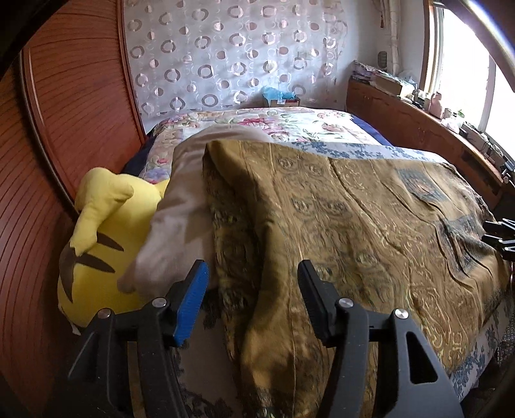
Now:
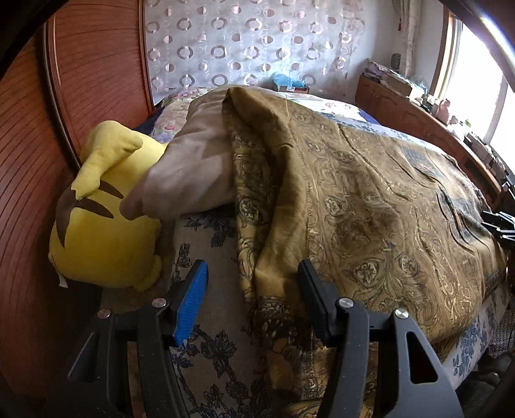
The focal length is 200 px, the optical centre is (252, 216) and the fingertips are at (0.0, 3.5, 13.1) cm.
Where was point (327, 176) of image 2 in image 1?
[316, 240]
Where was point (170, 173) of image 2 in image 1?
[156, 262]
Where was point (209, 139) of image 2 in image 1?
[190, 213]
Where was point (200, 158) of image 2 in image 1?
[183, 240]
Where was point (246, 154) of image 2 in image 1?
[227, 236]
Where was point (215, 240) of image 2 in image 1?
[207, 323]
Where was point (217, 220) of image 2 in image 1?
[206, 302]
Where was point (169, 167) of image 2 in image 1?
[154, 254]
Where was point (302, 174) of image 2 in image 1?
[284, 252]
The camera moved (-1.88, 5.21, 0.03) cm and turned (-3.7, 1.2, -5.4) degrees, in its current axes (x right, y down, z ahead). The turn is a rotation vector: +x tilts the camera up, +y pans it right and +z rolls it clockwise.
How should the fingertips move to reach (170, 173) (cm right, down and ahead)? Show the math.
Same point in image 1: (156, 262)
Lens distortion: too large to triangulate
Estimated depth ≈ 14.0 cm
Right of the camera ≈ -6.2 cm
Down from the camera ≈ -3.3 cm
Offset = (right, down, depth) - fingertips = (-6.2, -3.3, 14.0) - (0.0, 3.5, 13.1) = (-6.2, -6.8, 0.9) cm
Between the fingers? no
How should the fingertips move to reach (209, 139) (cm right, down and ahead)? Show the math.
Same point in image 1: (190, 213)
Lens distortion: too large to triangulate
Estimated depth ≈ 16.9 cm
Right of the camera ≈ -3.9 cm
Down from the camera ≈ -7.0 cm
Offset = (right, down, depth) - fingertips = (-3.9, -7.0, 16.9) - (0.0, 3.5, 13.1) = (-3.9, -10.5, 3.8) cm
Between the fingers? no
